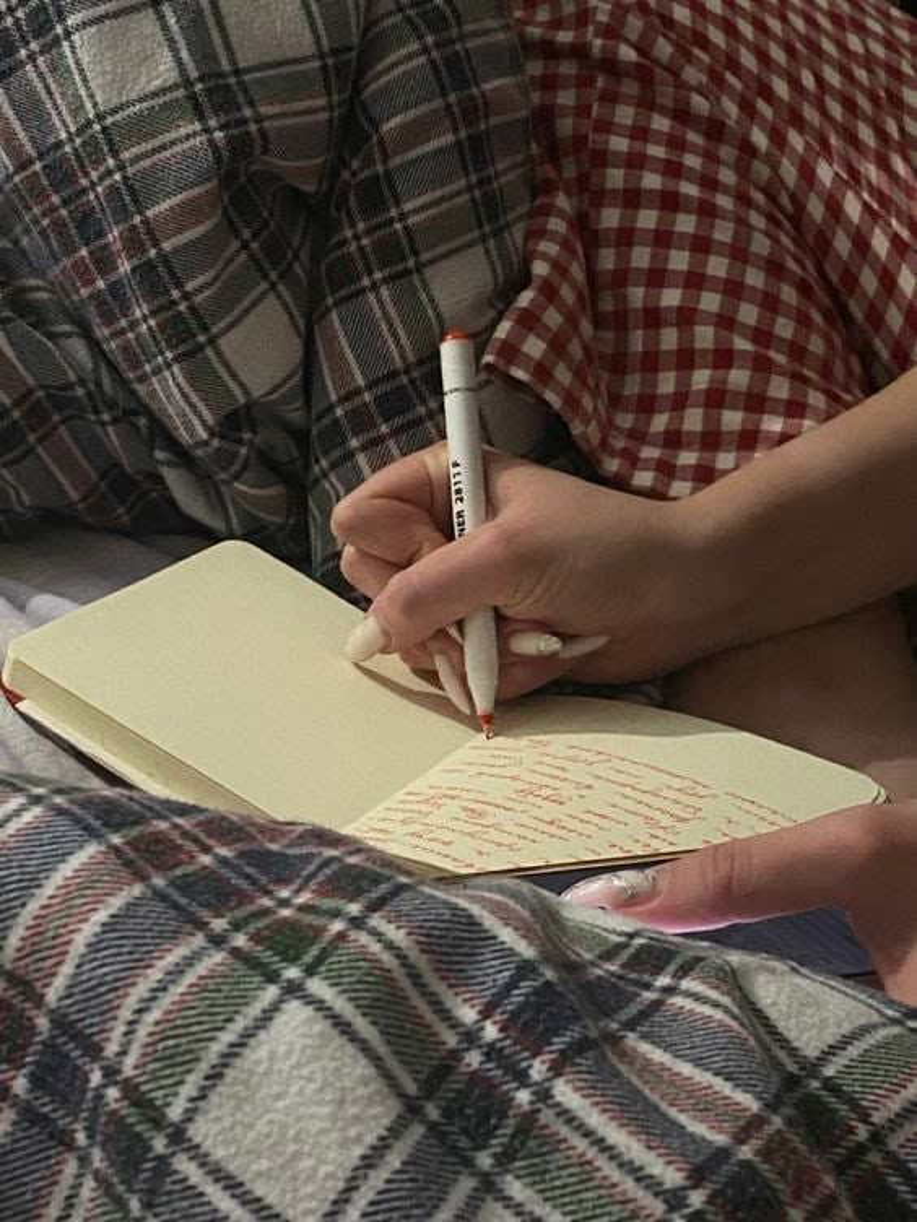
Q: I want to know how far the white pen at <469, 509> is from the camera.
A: About 79.0 cm
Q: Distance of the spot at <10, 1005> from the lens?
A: About 51.1 cm
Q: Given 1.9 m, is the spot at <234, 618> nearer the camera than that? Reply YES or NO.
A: YES
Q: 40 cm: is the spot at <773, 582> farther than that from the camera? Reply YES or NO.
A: YES
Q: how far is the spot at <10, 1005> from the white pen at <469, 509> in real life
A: About 32.0 cm
